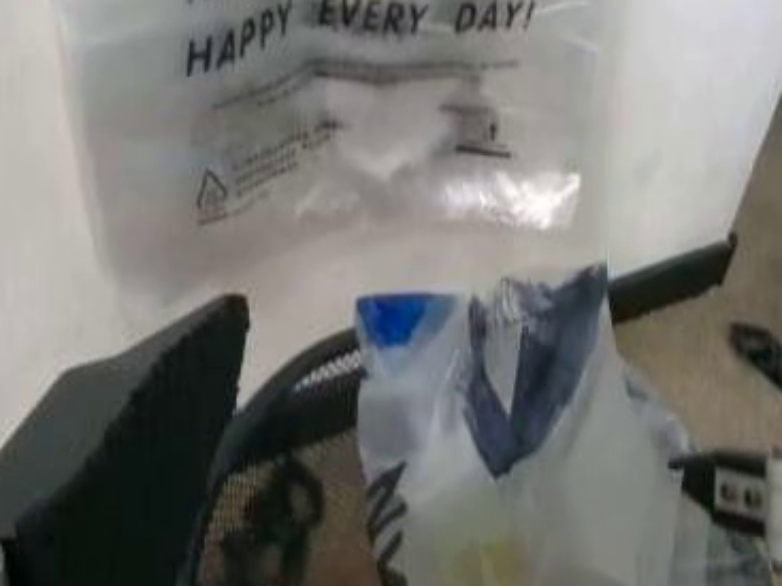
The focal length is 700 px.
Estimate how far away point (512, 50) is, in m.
0.43
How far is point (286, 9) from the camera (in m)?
0.38
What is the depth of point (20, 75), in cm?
35.6
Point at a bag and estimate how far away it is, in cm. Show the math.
Position in the image: (327, 7)
Endpoints: (64, 46), (595, 46)
Apparent size = 595 - 64 = 531 px
Actual size ~ 30.0 cm
Distance from the camera = focal length * actual size / apparent size = 700 * 30.0 / 531 = 39.5 cm
